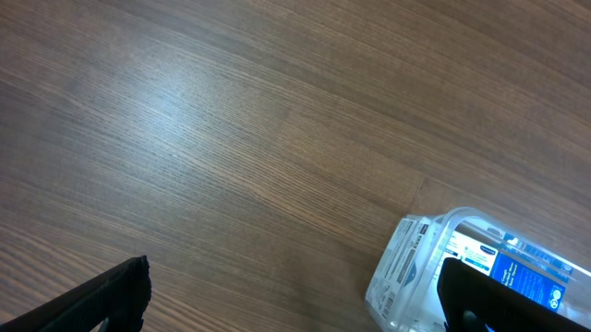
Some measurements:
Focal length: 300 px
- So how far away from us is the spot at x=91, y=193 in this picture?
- approximately 0.288 m
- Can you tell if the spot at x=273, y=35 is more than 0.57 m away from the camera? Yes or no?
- no
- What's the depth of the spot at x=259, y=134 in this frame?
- approximately 0.310 m
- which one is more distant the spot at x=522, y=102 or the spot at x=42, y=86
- the spot at x=522, y=102
